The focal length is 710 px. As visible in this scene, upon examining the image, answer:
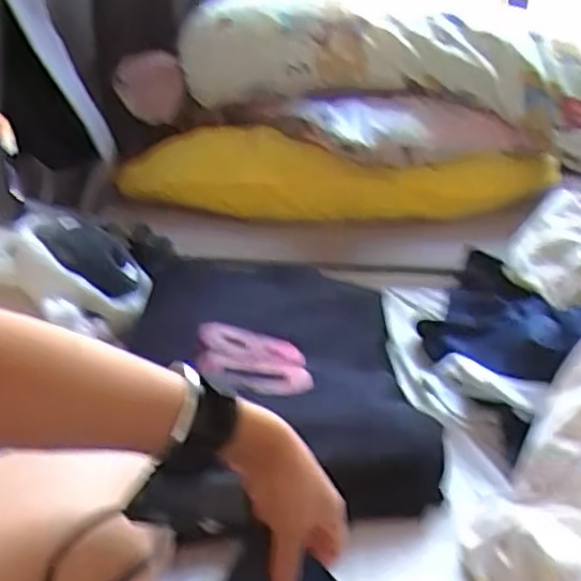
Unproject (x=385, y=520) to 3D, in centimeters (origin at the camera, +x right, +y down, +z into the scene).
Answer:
(8.1, 19.5, 59.7)

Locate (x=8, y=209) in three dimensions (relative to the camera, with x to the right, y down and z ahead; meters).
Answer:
(-0.433, -0.125, 1.092)

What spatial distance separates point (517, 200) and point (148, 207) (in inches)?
22.60

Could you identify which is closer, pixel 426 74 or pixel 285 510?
pixel 285 510

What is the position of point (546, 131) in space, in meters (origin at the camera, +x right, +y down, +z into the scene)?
(0.362, -0.226, 0.998)

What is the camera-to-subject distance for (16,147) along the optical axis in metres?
1.089

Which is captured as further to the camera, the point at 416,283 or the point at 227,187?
the point at 227,187

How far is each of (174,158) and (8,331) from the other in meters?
0.786

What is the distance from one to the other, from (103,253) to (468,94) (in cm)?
55.9

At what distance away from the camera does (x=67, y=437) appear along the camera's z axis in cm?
38.9

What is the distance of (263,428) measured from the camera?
0.465 meters

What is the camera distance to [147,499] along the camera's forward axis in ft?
1.370

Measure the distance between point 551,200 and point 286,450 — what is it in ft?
1.886

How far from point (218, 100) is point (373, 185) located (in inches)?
12.79

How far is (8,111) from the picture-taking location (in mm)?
1047

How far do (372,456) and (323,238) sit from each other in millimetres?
561

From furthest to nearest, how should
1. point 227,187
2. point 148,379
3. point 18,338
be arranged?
point 227,187 > point 148,379 > point 18,338

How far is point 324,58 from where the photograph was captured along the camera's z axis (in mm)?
1012

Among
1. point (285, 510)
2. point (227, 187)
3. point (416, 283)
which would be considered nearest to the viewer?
point (285, 510)

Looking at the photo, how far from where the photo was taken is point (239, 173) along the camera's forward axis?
108.2 cm

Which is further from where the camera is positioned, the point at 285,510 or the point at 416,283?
the point at 416,283

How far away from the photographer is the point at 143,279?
0.851 meters

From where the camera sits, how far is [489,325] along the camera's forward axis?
76.5cm
